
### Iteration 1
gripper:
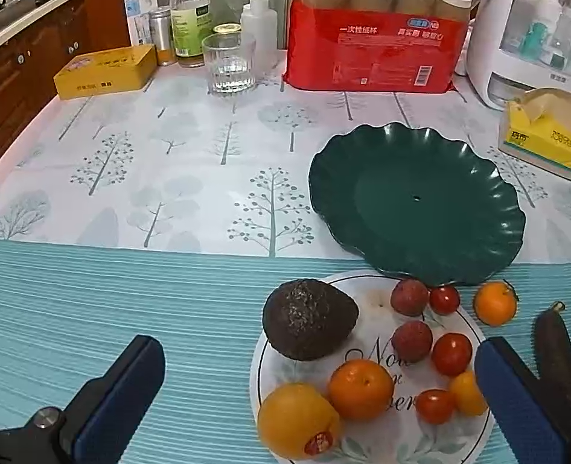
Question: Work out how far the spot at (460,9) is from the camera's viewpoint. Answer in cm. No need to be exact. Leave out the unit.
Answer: 44

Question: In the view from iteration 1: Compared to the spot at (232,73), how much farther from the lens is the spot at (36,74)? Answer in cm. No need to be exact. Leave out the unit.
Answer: 77

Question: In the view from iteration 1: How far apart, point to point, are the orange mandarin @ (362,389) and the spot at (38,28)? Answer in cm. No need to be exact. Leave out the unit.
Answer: 186


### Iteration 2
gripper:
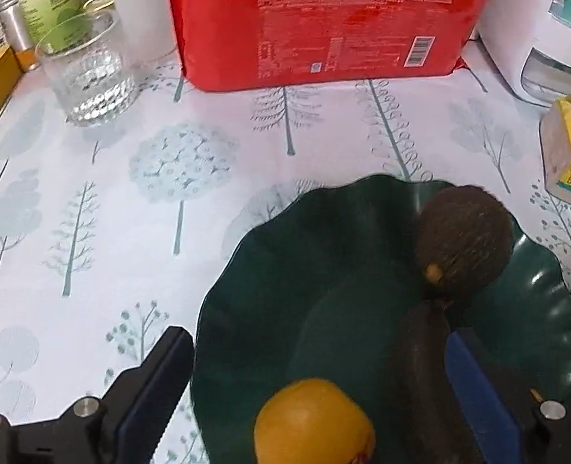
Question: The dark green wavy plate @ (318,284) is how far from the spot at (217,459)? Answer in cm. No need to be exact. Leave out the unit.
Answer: 11

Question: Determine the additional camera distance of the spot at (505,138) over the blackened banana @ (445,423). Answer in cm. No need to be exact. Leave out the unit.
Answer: 16

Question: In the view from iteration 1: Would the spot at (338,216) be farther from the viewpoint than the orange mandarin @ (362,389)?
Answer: yes

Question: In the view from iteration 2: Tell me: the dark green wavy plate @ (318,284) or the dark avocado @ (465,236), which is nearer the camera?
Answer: dark avocado

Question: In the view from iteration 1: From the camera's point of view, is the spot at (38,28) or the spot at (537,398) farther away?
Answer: spot at (38,28)

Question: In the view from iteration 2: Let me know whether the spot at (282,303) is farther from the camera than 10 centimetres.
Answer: yes

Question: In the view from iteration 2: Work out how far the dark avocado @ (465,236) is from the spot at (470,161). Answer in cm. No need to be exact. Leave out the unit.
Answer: 15

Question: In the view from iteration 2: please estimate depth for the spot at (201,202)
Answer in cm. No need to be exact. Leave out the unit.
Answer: 26

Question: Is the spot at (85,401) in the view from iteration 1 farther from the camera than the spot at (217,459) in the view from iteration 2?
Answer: no

